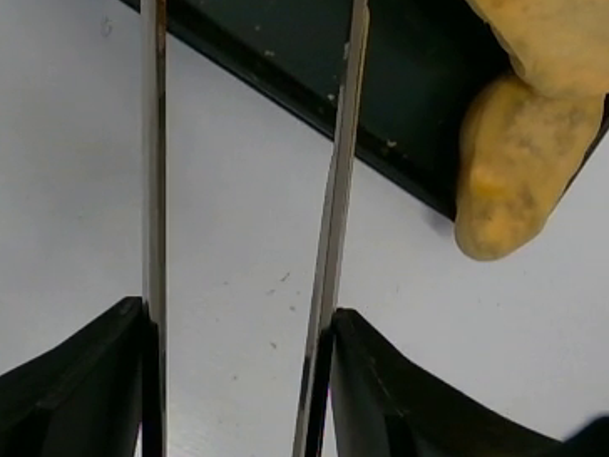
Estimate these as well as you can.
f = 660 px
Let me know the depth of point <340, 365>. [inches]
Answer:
Point <340, 365> sits 4.8 in from the camera.
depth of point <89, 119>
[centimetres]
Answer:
Measured from the camera, point <89, 119> is 27.8 cm away.
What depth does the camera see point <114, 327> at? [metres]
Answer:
The distance from the camera to point <114, 327> is 0.122 m.
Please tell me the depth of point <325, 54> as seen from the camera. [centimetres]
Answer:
The depth of point <325, 54> is 30.6 cm.
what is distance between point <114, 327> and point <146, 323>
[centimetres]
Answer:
Point <114, 327> and point <146, 323> sit about 2.2 cm from each other.
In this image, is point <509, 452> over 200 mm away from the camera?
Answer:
no
